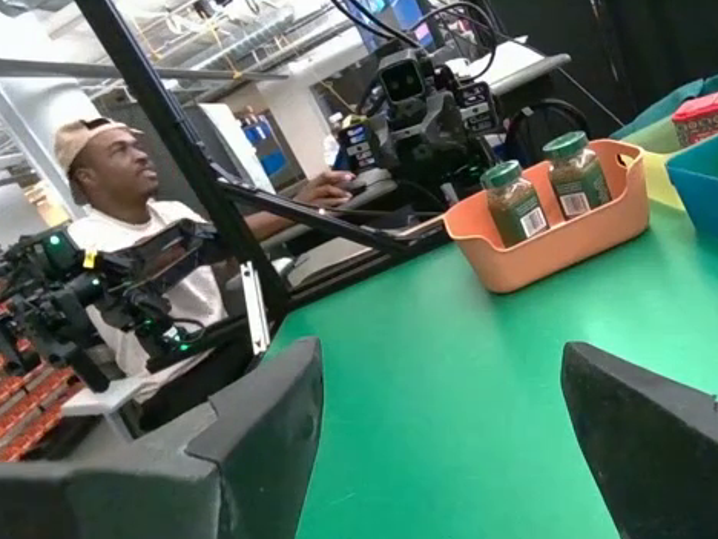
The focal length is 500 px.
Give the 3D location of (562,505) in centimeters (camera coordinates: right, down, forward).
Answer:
(11.3, 13.2, 26.8)

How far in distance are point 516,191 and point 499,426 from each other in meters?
0.269

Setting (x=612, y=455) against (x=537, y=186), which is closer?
(x=612, y=455)

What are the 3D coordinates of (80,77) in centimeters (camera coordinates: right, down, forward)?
(-229.9, -159.2, 435.1)

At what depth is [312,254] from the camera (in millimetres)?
1050

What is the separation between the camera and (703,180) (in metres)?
0.382

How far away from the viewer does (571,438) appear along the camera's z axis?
0.307 m

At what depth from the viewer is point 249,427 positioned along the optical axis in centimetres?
7.0

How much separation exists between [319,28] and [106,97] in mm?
2061

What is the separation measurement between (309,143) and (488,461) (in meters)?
4.842

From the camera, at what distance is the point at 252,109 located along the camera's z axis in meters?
4.814

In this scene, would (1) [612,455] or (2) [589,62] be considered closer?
(1) [612,455]

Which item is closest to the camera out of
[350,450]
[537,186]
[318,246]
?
[350,450]

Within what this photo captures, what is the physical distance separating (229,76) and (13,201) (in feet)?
6.911

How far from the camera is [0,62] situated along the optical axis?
3.677 m

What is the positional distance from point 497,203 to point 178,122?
1.634 feet

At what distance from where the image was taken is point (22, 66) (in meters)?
3.835

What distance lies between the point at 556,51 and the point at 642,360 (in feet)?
7.046

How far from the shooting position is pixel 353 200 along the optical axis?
1.082m

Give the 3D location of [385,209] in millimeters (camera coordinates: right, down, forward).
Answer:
(62, -132, 1113)

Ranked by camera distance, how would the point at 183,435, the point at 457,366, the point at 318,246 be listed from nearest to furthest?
the point at 183,435
the point at 457,366
the point at 318,246

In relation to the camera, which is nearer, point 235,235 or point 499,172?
point 499,172

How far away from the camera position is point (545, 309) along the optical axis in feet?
1.500
